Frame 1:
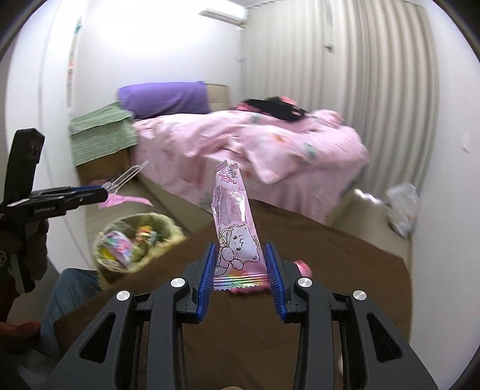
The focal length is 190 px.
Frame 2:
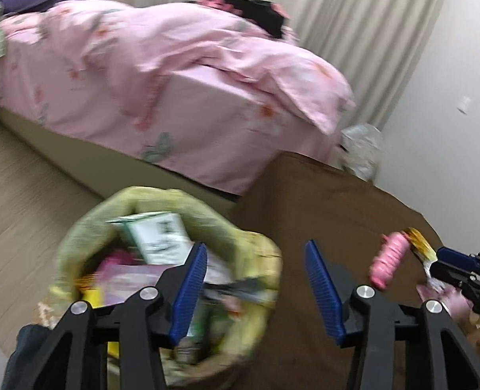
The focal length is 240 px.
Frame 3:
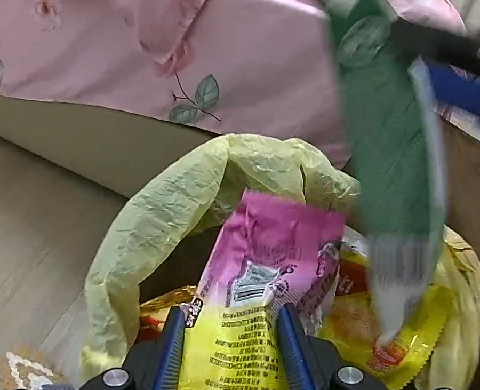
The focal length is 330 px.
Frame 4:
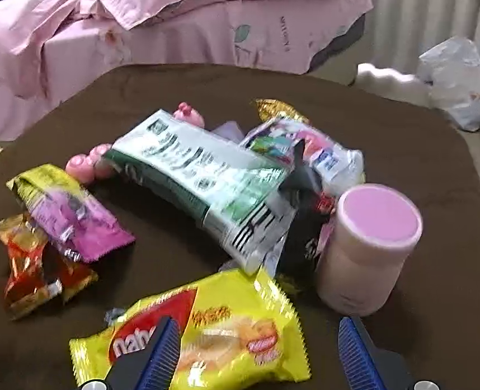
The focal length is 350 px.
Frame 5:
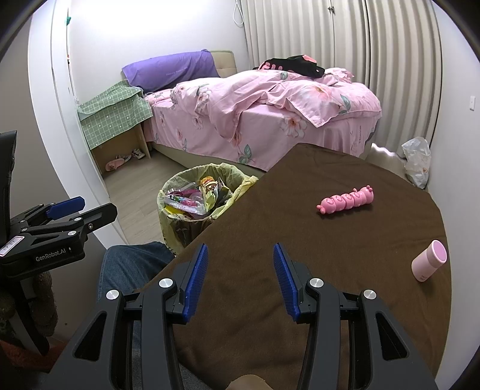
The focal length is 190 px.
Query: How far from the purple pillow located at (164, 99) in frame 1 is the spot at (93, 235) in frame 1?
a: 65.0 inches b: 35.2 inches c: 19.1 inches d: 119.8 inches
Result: a
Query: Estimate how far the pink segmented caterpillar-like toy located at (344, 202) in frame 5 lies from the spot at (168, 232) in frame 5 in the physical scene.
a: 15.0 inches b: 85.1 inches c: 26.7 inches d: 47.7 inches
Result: a
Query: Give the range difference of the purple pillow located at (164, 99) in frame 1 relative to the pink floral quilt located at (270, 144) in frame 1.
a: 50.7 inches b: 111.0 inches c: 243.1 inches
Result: a
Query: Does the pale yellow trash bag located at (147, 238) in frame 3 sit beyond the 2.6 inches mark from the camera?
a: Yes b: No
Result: a
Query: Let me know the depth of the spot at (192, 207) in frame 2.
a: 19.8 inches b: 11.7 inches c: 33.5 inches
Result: b
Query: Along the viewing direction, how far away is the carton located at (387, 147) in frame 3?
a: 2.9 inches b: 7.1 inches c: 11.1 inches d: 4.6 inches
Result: d
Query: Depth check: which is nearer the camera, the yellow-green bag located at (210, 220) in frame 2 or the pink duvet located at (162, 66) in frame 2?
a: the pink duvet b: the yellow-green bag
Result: b
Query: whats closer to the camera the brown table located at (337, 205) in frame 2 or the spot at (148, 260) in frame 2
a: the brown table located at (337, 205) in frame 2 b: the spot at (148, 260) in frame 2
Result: b
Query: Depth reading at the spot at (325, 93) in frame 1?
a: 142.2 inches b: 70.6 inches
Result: b
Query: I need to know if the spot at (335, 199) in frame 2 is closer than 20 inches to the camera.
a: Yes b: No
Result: a
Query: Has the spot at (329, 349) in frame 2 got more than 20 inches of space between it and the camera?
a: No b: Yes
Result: a
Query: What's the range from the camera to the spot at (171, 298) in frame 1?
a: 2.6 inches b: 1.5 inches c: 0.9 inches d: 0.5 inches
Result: a
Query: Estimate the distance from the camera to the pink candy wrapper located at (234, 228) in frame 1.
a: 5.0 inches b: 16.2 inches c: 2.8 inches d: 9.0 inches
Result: a
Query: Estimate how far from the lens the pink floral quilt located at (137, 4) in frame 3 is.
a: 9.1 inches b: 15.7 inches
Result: b
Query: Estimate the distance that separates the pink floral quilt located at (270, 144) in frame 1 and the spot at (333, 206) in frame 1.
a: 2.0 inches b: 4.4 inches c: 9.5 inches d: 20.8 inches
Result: d
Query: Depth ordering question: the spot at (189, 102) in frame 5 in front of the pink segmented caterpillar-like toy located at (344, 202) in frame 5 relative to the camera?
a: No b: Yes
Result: a
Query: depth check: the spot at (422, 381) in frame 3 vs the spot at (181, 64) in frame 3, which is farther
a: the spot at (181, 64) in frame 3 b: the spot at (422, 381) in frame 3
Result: a
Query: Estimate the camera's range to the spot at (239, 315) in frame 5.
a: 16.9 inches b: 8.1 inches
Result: b
